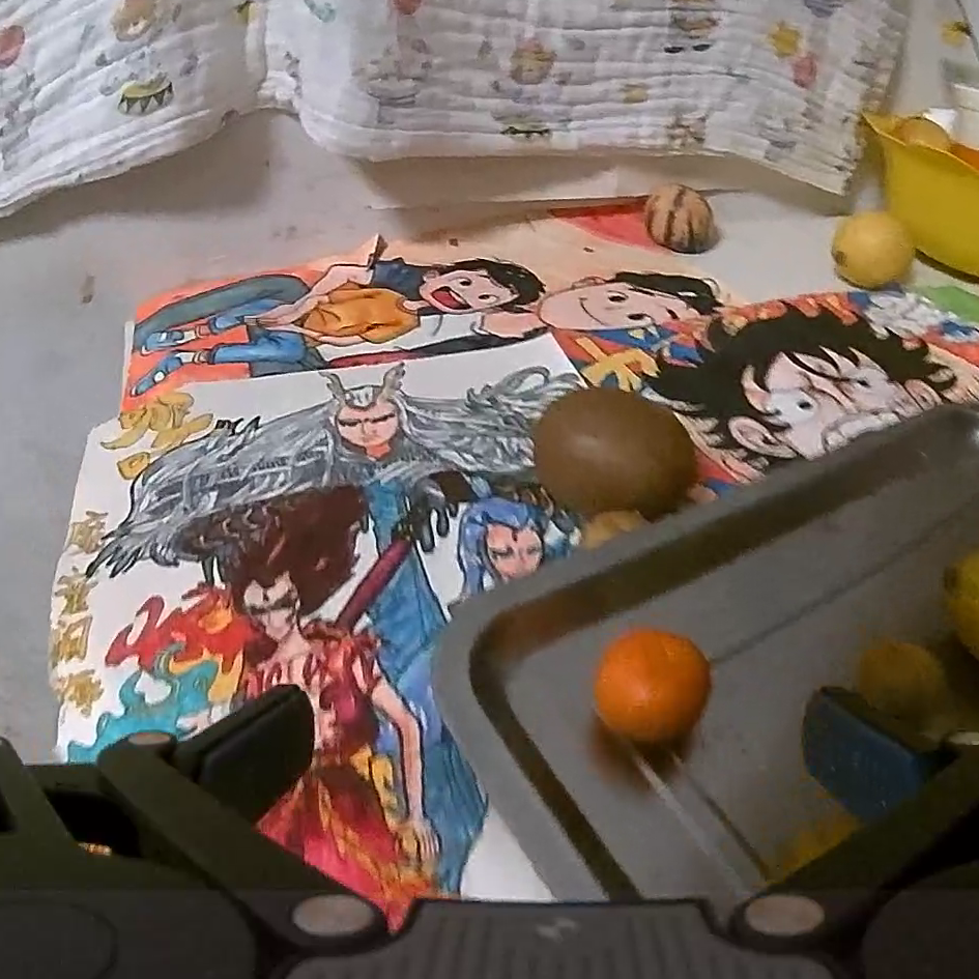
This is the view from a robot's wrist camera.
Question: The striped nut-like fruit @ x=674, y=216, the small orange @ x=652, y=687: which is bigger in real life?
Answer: The striped nut-like fruit

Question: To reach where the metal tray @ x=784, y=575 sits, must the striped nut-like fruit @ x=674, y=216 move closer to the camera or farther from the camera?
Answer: Closer

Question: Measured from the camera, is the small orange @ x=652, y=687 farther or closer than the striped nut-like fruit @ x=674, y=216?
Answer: Closer

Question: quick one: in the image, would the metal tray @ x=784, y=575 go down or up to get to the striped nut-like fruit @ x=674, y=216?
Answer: Up

